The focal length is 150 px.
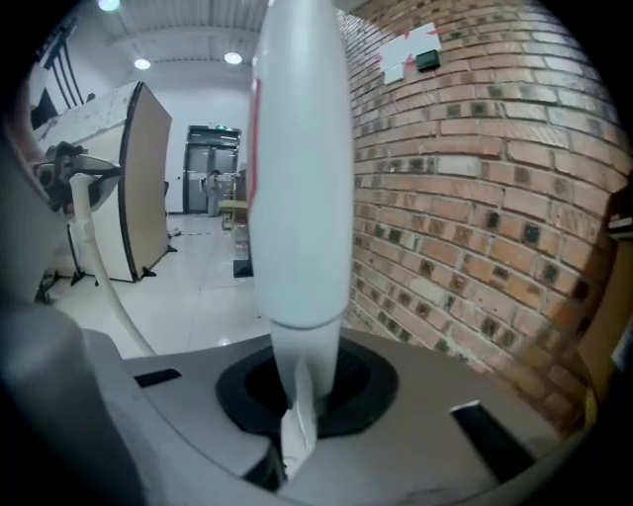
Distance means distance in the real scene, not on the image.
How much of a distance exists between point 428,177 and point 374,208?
22.4 cm

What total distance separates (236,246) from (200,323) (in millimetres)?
1162

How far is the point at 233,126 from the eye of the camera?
4.16 metres

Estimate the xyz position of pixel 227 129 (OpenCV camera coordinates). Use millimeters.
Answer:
(-3027, -4403, 4106)

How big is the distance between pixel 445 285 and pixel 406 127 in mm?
516

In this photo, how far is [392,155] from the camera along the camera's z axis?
17.35 inches

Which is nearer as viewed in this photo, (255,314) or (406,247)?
(406,247)

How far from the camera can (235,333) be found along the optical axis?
2.652 feet

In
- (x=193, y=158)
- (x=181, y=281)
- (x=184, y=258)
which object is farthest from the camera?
(x=193, y=158)

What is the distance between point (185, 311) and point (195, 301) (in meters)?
0.13

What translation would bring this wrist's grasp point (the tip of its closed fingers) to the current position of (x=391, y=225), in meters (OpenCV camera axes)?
(0.285, -0.140, 0.372)

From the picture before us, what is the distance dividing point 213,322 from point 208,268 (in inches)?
33.58

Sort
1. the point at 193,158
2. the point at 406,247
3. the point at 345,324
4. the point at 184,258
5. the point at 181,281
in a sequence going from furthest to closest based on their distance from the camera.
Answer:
the point at 193,158 → the point at 184,258 → the point at 181,281 → the point at 345,324 → the point at 406,247

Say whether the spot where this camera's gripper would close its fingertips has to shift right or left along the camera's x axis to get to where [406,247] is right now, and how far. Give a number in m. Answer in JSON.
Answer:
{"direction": "right", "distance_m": 0.314}

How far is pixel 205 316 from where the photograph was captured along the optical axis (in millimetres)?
866

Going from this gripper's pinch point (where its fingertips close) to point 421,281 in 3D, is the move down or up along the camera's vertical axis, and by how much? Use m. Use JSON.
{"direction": "down", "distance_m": 0.039}

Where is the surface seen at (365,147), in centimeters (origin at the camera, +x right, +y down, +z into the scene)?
(23.0, -43.9, 54.0)

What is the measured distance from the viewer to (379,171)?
499 mm

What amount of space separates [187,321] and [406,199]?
1.36 metres

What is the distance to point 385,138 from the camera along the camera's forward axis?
45.1 centimetres

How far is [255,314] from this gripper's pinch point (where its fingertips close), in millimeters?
1065

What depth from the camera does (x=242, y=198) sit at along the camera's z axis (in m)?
1.86

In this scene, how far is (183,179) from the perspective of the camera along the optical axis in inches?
152.66

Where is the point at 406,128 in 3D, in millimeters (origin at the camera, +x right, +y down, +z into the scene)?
(322, -415, 370)

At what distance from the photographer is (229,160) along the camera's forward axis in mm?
4600

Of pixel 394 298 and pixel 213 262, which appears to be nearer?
pixel 394 298

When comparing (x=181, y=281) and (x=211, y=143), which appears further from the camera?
(x=211, y=143)
